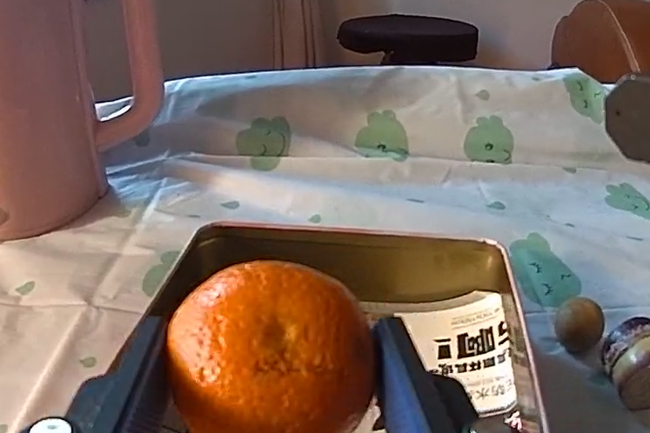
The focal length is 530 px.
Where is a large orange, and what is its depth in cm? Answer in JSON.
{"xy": [269, 348], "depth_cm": 9.9}
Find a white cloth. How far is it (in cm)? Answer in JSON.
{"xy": [371, 148], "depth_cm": 42.7}
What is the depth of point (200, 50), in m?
1.866
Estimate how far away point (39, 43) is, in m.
0.320
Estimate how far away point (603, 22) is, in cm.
132.5
